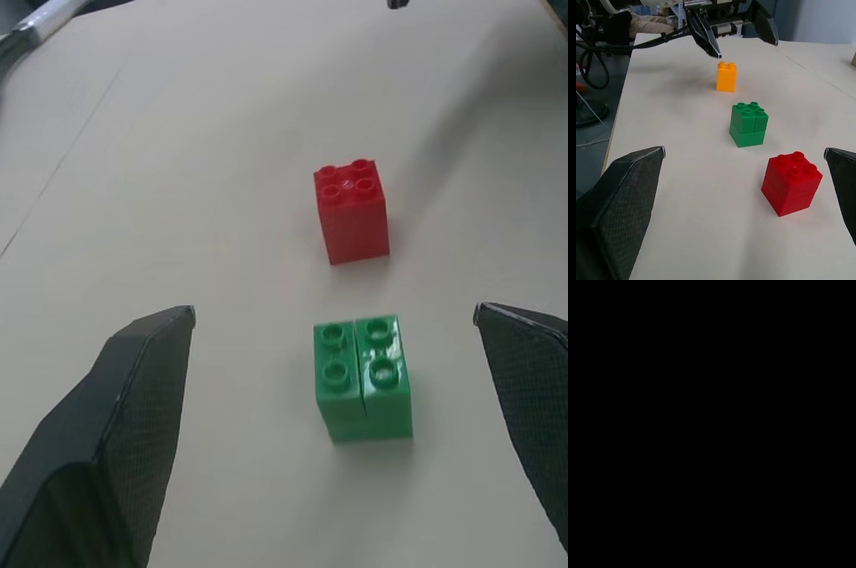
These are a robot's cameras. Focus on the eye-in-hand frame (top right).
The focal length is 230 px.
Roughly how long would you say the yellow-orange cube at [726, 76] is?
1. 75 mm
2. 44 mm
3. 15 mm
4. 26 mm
2
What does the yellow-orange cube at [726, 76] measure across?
30 mm.
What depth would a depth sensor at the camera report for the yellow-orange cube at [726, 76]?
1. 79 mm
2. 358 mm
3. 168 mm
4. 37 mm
2
